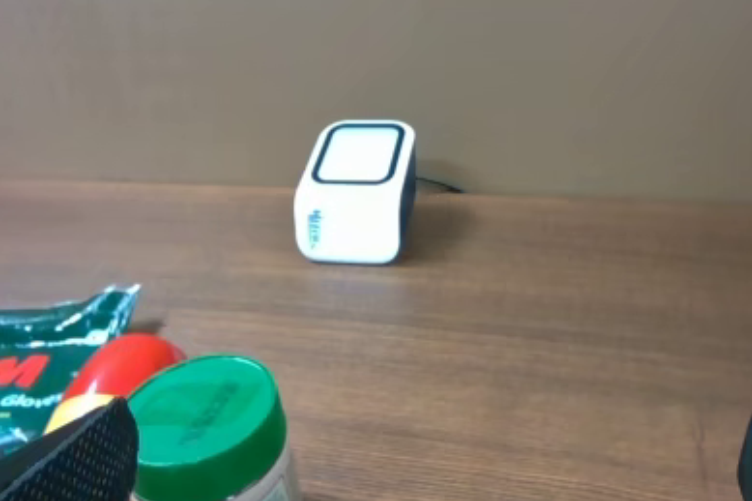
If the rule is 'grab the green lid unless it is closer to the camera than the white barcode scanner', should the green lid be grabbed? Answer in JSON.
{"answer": "no"}
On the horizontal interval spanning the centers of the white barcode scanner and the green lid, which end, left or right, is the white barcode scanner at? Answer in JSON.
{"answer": "right"}
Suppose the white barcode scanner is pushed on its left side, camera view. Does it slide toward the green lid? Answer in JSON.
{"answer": "no"}
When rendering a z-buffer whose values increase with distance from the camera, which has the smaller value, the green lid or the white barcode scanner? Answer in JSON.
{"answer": "the green lid"}
